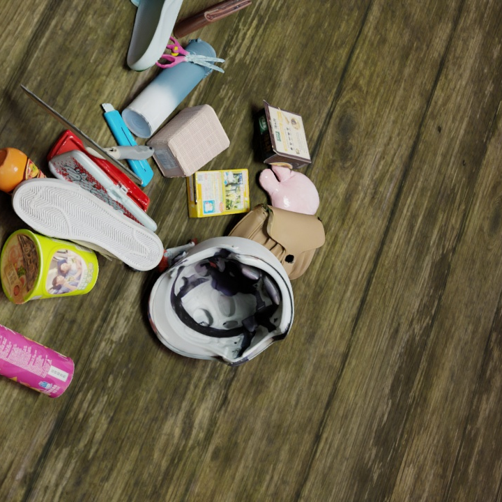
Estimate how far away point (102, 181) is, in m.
0.997
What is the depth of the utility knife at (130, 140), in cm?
111.2
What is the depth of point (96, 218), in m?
0.939
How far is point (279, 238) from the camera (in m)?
1.231
